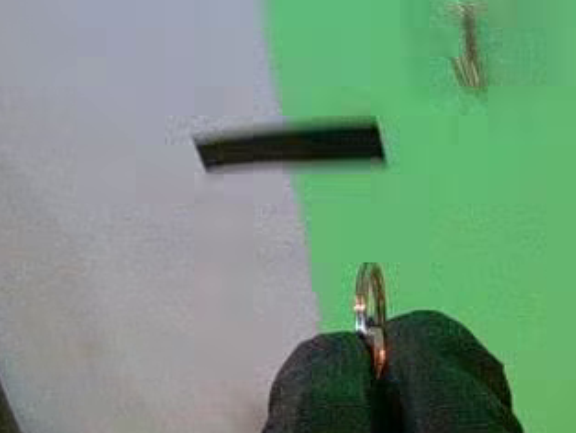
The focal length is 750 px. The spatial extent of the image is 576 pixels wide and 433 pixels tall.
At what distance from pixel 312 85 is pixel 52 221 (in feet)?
0.941

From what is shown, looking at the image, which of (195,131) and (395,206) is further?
(195,131)

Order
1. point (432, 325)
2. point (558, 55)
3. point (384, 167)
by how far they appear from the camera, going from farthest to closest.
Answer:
point (384, 167) → point (558, 55) → point (432, 325)

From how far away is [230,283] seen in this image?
379 millimetres

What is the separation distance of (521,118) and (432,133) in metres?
0.035

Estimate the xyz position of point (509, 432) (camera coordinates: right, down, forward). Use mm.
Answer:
(21, 20, 68)

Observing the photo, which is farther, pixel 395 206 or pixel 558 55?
pixel 395 206

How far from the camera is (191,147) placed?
1.192ft

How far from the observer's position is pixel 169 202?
394mm

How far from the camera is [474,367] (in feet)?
0.274

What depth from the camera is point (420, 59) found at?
0.830 ft

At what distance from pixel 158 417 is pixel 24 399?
0.251 metres

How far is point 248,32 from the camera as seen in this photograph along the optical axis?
1.018 feet

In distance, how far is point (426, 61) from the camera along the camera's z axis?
0.825ft

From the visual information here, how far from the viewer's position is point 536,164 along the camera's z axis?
0.768ft

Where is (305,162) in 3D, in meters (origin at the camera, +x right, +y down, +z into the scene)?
(0.007, -0.022, 0.310)

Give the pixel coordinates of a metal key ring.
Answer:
[371, 298]

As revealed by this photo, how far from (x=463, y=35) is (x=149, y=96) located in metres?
0.184
